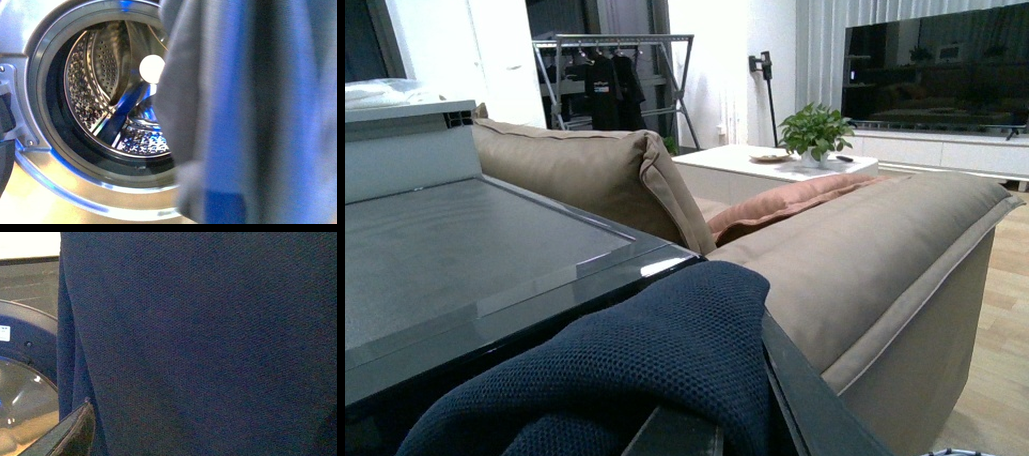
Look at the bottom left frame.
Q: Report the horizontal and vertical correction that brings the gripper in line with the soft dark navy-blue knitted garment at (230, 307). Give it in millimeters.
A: right 9 millimetres, then up 26 millimetres
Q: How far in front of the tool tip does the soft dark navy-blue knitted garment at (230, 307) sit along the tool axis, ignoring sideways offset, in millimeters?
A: 23 millimetres
